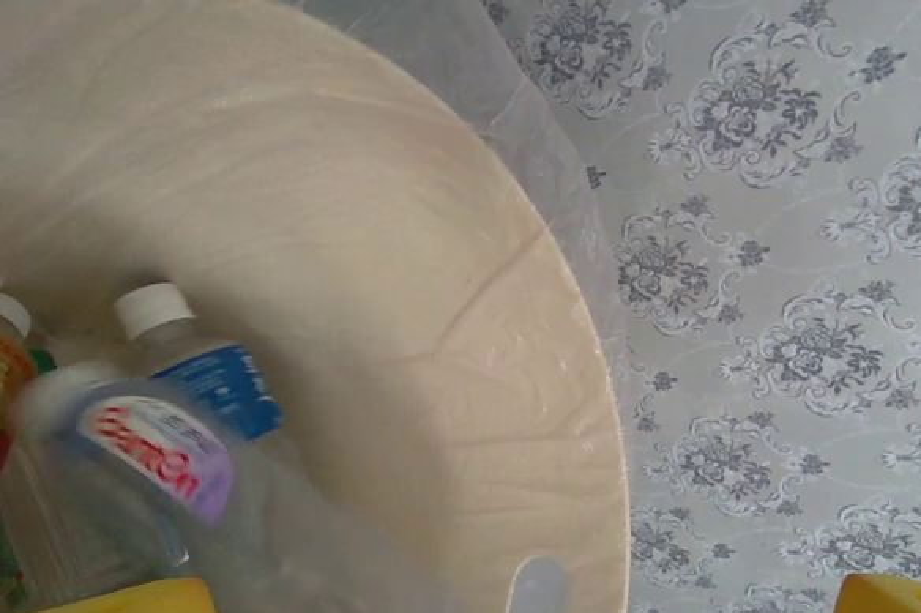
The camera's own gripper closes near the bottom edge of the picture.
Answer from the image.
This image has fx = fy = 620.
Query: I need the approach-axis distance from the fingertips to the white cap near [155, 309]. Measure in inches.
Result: 8
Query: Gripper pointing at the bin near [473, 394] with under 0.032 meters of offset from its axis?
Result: no
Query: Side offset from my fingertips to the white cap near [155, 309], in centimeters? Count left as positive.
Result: 18
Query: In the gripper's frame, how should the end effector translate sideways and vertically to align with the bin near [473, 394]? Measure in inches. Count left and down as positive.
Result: (1, 2)
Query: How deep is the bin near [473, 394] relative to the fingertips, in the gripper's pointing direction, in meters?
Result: 0.18
